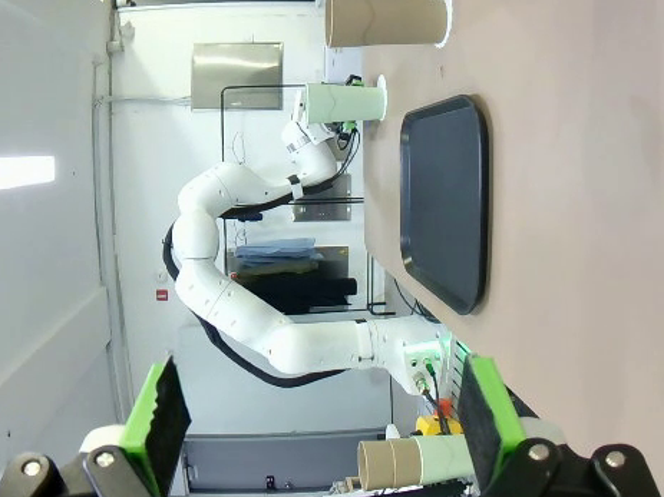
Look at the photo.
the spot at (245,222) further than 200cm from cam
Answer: yes
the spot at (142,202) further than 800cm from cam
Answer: no
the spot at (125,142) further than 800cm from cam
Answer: no
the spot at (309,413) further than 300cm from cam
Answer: yes
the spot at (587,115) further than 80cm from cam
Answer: no
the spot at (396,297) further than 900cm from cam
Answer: no
